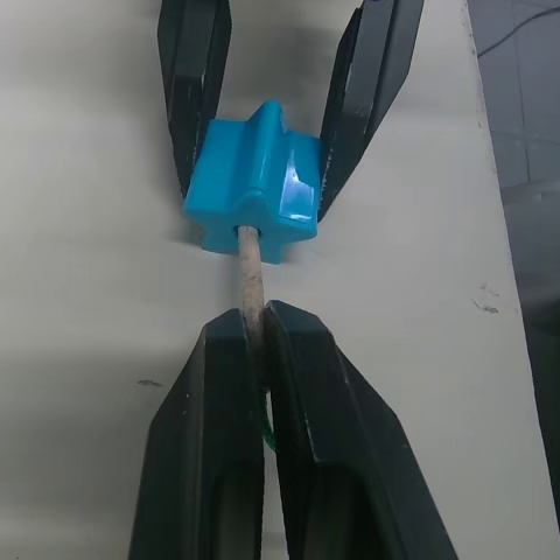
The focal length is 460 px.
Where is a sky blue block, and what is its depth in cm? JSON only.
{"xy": [257, 177], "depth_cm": 10.9}
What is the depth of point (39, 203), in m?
0.129
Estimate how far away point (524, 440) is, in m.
0.116
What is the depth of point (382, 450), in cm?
6.1
